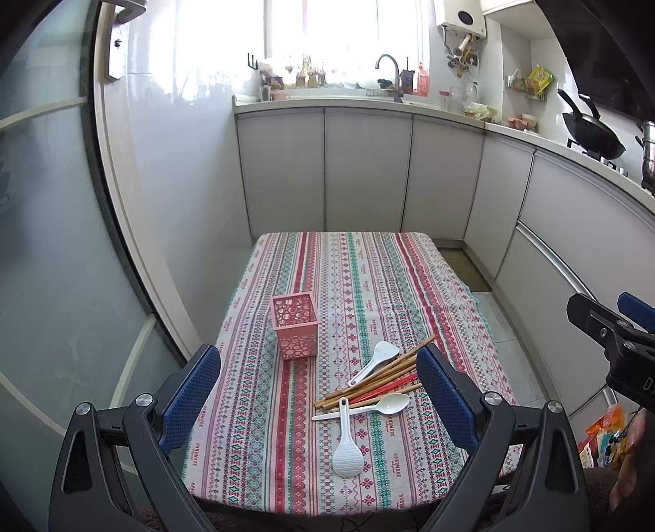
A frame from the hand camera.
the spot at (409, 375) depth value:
42 cm.
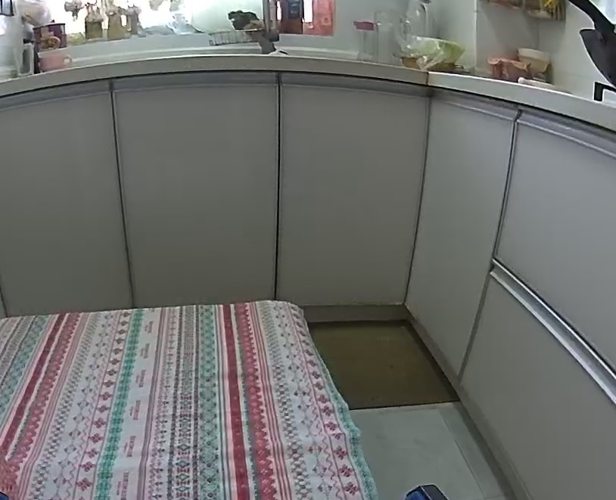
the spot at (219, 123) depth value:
112 cm.
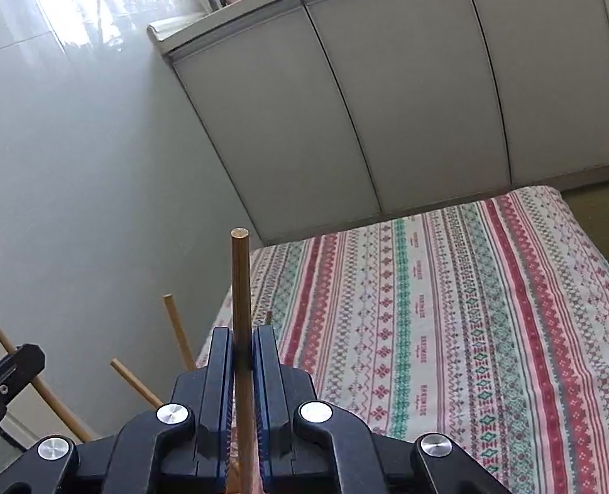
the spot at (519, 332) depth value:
40 cm.
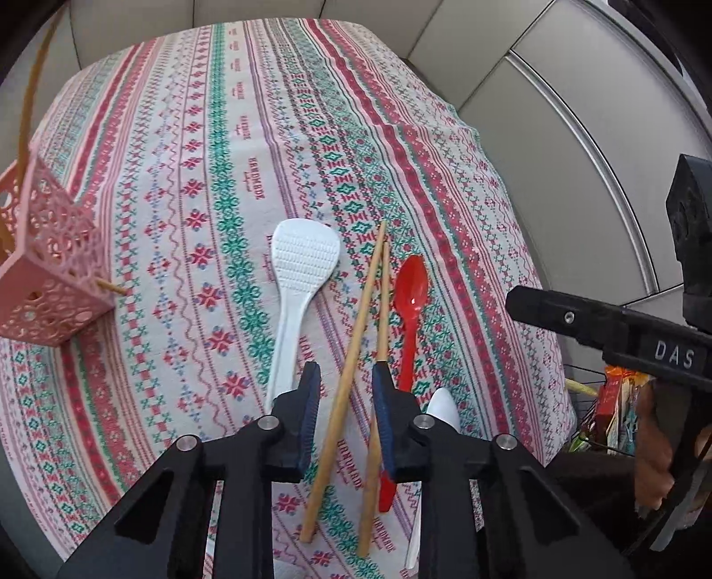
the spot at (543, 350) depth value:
24 cm.
